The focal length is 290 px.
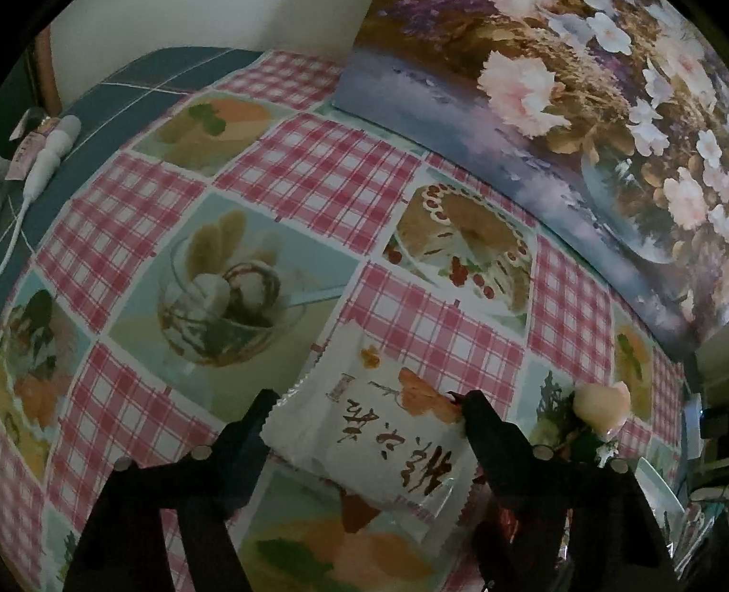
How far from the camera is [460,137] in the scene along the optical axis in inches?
8.81

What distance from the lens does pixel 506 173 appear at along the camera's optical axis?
0.751 feet

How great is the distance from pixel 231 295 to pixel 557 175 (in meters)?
0.28

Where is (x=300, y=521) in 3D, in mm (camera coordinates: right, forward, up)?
(-32, 109, -109)

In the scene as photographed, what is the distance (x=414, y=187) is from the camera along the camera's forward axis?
0.704 ft

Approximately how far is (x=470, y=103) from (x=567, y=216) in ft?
0.46

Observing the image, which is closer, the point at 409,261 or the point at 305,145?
the point at 409,261

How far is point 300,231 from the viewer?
0.17 meters

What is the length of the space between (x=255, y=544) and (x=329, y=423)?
0.09 metres

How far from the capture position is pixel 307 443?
91 millimetres

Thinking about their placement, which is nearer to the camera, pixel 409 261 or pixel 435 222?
pixel 409 261

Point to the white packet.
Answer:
(370,433)

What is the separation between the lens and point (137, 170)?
0.17m

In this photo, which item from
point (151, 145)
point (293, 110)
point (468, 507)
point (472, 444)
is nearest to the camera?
point (472, 444)

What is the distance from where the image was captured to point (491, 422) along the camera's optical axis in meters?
0.08

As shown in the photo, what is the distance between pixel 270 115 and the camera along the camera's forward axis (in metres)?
0.22

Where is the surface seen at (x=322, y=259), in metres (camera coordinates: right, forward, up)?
(-0.025, 0.170, 0.021)

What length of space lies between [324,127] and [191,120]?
0.421ft

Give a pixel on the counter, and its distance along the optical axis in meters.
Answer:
(322, 180), 0.196 meters
